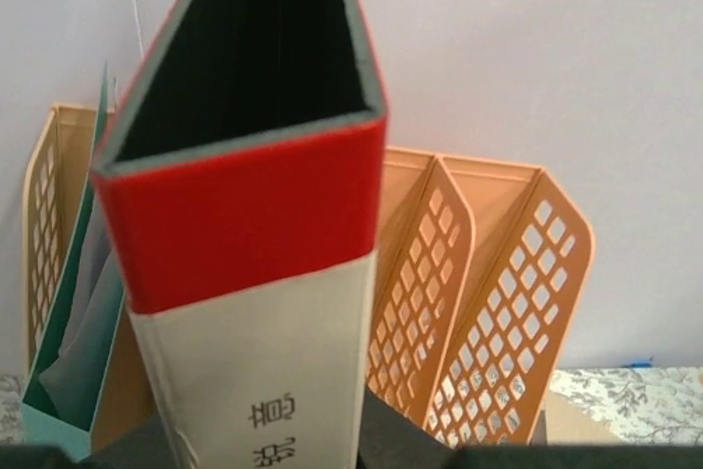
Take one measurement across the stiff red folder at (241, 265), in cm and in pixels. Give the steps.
Real span ≈ 2.4 cm
Endpoints: (118, 256), (373, 275)
Span in pixels = sqrt((373 - 118)^2 + (275 - 256)^2) = 256 px
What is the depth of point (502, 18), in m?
0.39
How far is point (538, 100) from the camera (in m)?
0.43
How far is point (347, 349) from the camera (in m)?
0.06
